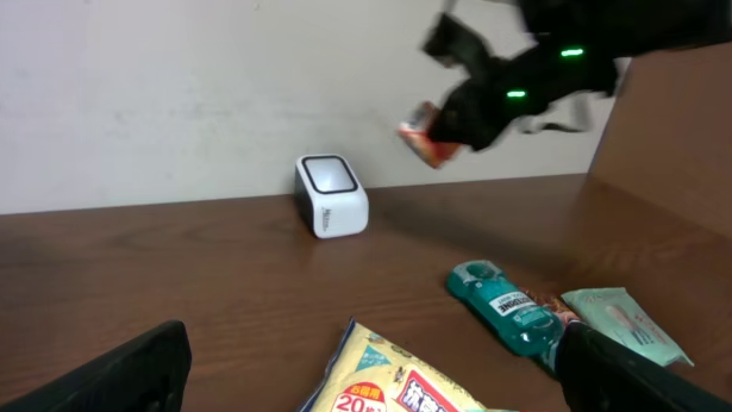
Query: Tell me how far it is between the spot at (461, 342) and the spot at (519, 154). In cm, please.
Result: 61.1 cm
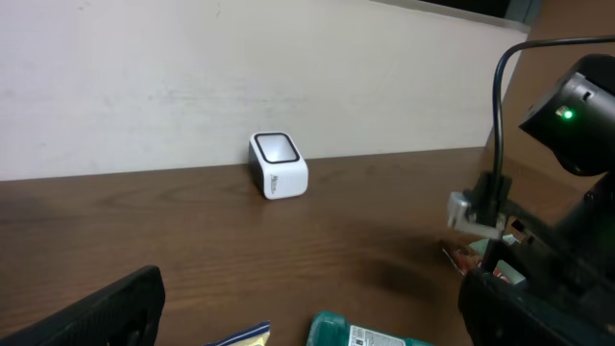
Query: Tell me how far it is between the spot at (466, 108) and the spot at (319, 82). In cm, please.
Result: 51.6 cm
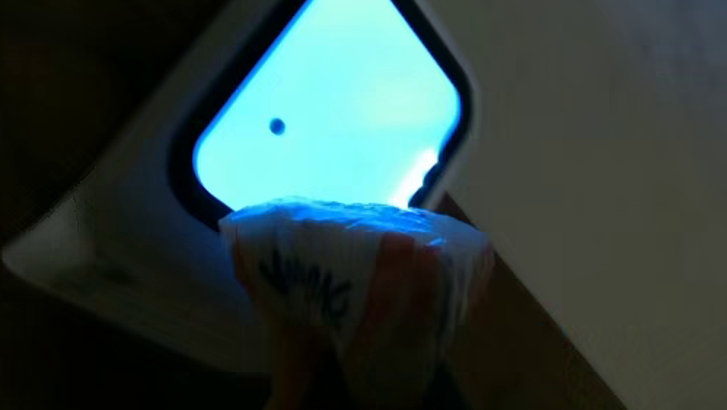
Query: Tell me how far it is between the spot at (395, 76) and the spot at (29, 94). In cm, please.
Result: 10.9 cm
